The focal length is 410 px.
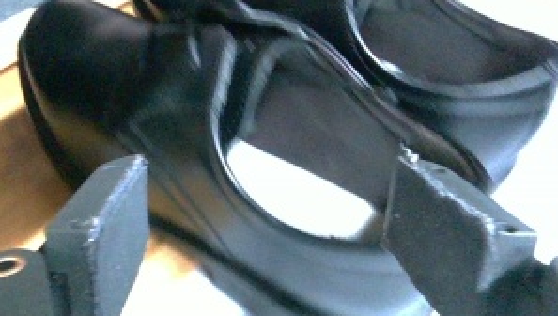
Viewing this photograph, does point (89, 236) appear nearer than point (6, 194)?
Yes

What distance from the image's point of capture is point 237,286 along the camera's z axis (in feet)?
0.617

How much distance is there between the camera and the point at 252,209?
0.157 meters

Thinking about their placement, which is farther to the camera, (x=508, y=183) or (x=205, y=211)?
(x=508, y=183)

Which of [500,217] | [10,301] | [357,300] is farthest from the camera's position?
[357,300]

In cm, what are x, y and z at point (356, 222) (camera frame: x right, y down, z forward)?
(4.2, 3.6, 23.3)

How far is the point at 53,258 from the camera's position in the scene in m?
0.063

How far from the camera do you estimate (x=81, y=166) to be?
206 millimetres

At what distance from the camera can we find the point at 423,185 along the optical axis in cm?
8.9

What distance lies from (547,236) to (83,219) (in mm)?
263

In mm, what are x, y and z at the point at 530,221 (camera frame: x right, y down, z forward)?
(145, 37, 254)

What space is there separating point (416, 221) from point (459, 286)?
0.69 inches

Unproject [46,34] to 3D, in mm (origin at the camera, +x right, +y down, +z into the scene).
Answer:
(-138, -73, 227)

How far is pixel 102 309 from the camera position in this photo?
0.067 m

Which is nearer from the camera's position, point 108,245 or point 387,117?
point 108,245

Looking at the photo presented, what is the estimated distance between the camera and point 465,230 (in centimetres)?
7.6

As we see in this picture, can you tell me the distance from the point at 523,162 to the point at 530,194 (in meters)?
0.025

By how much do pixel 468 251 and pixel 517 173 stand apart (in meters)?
0.231

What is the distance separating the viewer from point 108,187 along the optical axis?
0.255 feet

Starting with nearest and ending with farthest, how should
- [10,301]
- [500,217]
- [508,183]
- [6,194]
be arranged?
[10,301] → [500,217] → [6,194] → [508,183]

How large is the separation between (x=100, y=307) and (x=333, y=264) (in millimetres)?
108

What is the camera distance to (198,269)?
8.18 inches

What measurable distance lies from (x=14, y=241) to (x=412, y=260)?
205 millimetres
